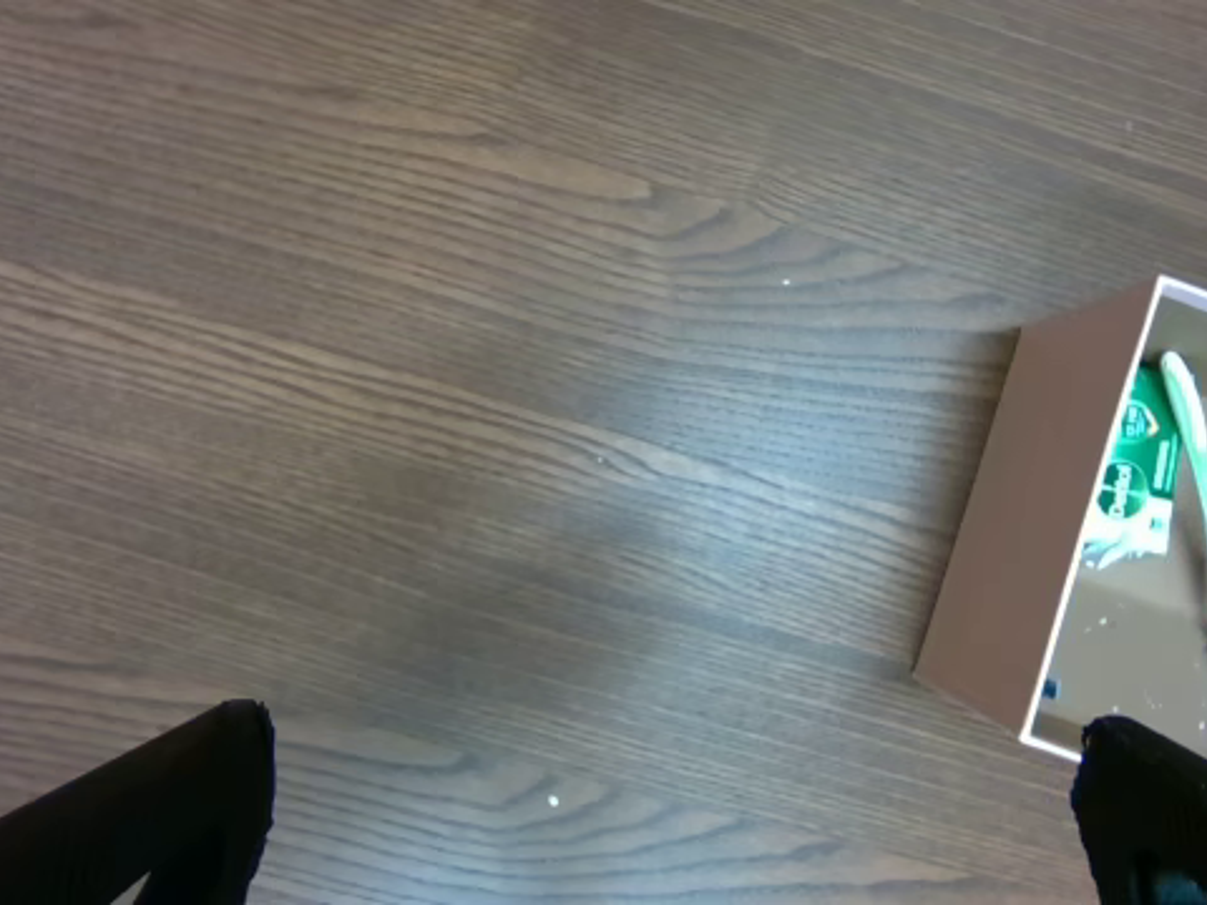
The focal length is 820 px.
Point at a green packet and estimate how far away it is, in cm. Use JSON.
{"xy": [1127, 511], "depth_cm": 38.2}
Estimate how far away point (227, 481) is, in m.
0.372
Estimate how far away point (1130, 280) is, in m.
0.421
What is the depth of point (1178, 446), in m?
0.387
